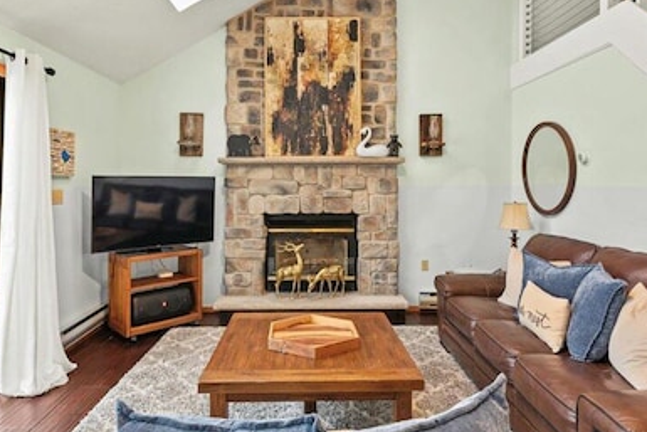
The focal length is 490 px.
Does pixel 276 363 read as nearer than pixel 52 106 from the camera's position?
Yes

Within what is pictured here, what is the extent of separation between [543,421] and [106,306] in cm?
383

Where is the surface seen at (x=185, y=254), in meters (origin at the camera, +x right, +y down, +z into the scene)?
(-1.29, 0.35, 4.57)

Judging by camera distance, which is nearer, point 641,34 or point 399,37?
point 641,34

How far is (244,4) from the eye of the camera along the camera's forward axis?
15.5 ft

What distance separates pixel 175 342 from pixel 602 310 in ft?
10.1

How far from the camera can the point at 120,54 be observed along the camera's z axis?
4.31m

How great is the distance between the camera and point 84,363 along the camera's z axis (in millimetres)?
3633

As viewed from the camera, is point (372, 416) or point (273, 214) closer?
point (372, 416)

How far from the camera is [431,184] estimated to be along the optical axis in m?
5.09

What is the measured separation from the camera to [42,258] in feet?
10.6

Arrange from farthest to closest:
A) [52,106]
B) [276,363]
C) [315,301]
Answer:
[315,301] → [52,106] → [276,363]

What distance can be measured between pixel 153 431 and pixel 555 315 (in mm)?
2336

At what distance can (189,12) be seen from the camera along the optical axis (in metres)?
4.25

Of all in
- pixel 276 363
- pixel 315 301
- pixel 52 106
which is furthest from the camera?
pixel 315 301

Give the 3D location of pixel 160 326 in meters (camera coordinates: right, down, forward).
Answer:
(-1.42, 0.95, 4.28)

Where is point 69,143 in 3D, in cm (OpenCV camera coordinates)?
(-208, -60, 394)

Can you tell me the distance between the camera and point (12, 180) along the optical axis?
3057mm

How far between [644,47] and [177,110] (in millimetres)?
3992

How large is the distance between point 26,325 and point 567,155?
406cm

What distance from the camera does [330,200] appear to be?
16.4 ft

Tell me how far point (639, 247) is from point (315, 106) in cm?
306

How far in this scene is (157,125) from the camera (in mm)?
4990
